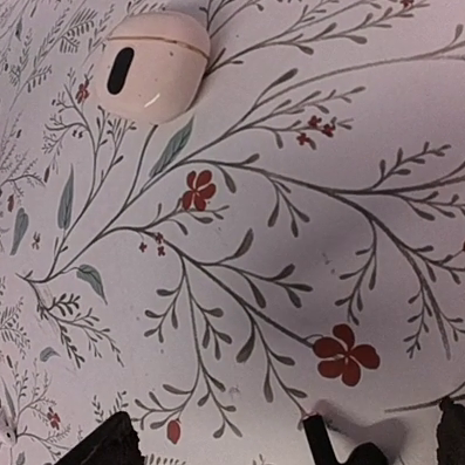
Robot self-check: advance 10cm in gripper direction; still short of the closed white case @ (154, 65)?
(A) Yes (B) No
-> B
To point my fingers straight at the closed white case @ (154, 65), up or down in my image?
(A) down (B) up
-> B
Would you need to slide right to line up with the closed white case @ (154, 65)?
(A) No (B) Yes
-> A
